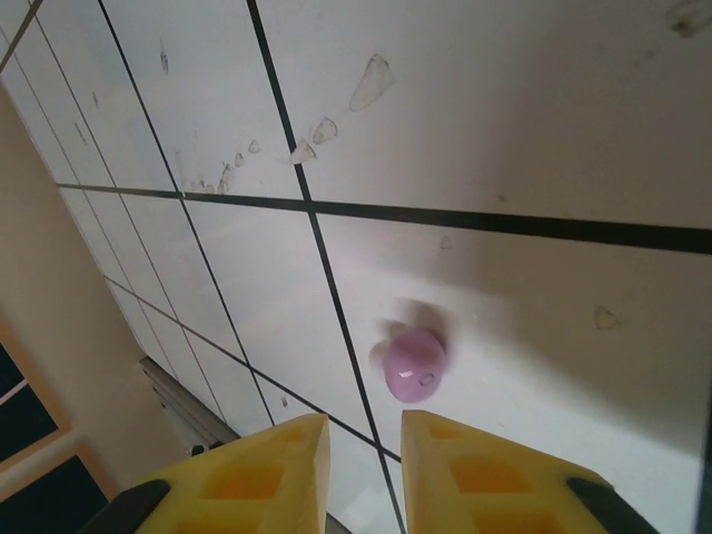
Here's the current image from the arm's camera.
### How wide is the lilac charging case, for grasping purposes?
1.6cm.

